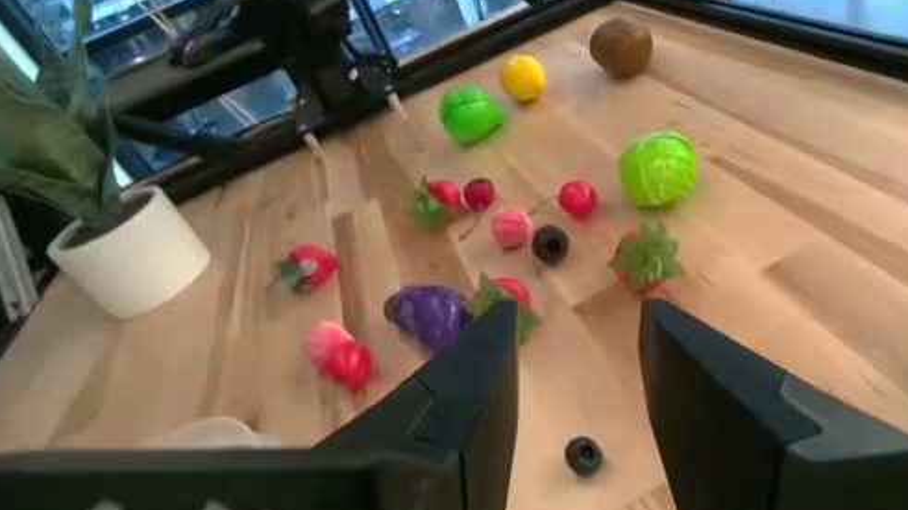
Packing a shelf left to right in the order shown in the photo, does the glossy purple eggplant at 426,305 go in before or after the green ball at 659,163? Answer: before
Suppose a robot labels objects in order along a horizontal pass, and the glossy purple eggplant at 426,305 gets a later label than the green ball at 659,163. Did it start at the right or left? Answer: right
